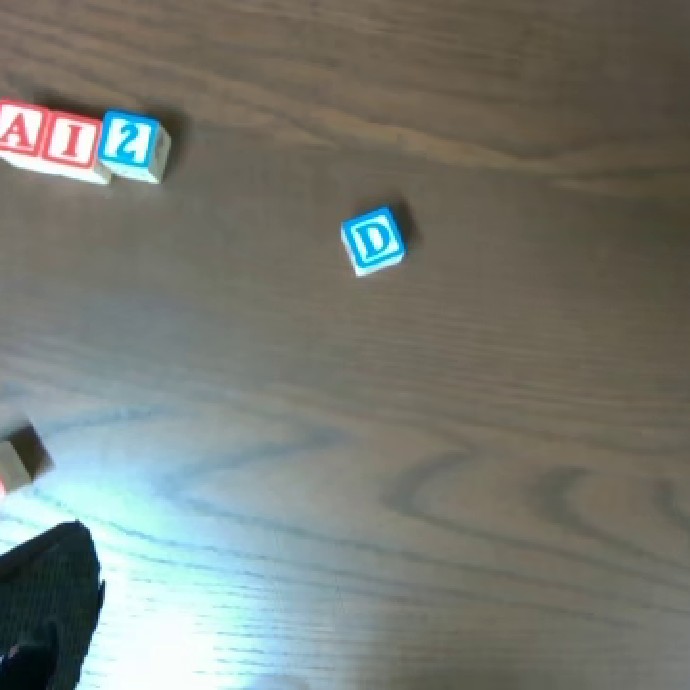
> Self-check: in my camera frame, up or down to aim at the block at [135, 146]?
Up.
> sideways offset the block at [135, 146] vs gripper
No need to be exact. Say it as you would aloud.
Left one hundred forty-eight millimetres.
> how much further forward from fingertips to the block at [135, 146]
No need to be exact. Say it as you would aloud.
Two hundred ninety-four millimetres.
